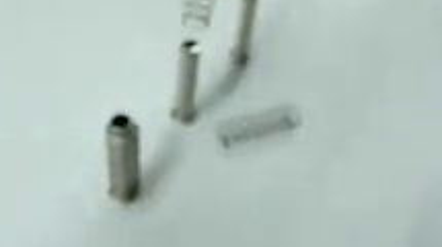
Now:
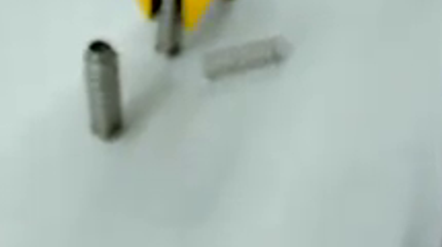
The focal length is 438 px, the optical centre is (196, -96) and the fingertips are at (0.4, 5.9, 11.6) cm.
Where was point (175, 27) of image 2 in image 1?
[191, 92]
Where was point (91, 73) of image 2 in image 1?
[111, 143]
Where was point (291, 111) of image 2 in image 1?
[301, 175]
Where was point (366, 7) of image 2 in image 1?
[377, 66]
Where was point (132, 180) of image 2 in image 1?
[146, 240]
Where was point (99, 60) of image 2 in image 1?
[120, 133]
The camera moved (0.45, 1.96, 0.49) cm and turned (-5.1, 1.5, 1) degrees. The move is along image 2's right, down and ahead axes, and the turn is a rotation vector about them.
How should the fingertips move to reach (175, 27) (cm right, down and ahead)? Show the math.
Same point in image 1: (191, 92)
Lens distortion: too large to triangulate
Estimated depth ≈ 25.3 cm
Right of the camera ≈ -1.2 cm
Down from the camera ≈ 7.3 cm
From the fingertips = (right, down, depth) - fingertips = (-1.2, 7.3, 25.3) - (0.4, 5.9, 11.6) = (-1.6, 1.4, 13.7) cm
Between the fingers? no
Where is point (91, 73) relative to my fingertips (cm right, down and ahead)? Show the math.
Same point in image 1: (111, 143)
Lens distortion: too large to triangulate
Estimated depth ≈ 17.9 cm
Right of the camera ≈ -4.6 cm
Down from the camera ≈ 7.4 cm
From the fingertips = (right, down, depth) - fingertips = (-4.6, 7.4, 17.9) - (0.4, 5.9, 11.6) = (-5.0, 1.5, 6.3) cm
Between the fingers? no
